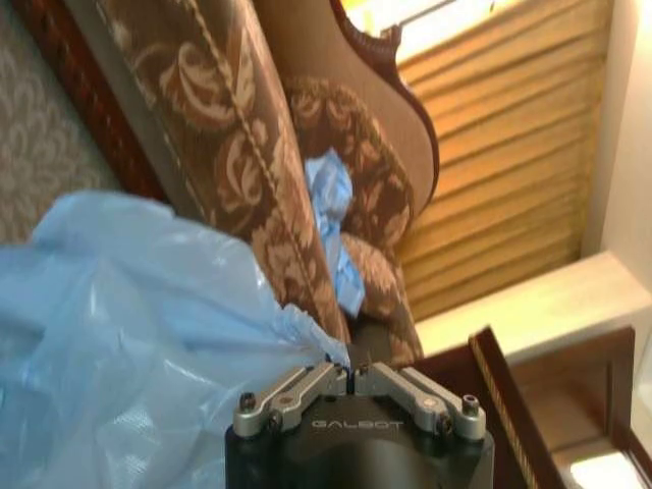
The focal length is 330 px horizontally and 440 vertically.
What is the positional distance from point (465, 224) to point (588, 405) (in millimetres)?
1340

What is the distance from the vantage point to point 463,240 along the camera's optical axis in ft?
9.57

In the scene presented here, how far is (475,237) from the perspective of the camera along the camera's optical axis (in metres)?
2.91

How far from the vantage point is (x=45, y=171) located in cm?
70.6

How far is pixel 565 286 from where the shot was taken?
8.550ft

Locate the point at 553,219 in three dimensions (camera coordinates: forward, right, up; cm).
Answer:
(286.3, 193.5, 18.2)

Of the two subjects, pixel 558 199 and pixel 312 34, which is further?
pixel 558 199

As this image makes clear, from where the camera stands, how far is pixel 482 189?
269.1 cm

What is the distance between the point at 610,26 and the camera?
218.6 cm

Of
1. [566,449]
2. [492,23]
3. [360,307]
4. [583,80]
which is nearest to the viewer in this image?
[360,307]

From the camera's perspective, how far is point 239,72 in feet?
2.26

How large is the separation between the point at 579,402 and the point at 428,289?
4.272 feet

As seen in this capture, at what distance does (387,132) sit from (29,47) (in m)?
1.38

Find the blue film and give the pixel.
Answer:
[122, 336]

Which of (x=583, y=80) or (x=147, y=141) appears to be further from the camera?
(x=583, y=80)

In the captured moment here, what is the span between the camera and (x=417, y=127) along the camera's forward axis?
5.905 feet

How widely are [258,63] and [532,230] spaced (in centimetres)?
288.2

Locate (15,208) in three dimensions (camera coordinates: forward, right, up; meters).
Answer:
(0.630, -0.604, 0.056)
